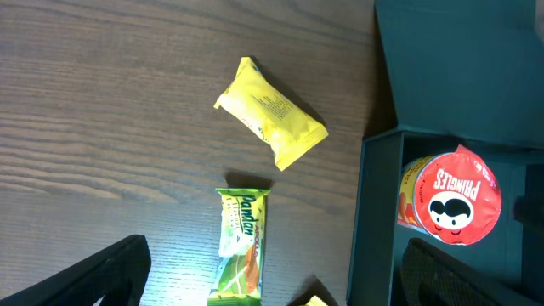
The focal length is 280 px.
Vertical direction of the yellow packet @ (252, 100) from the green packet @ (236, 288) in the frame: up
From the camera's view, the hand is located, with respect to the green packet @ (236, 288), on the right.
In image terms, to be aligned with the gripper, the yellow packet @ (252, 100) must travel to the right.
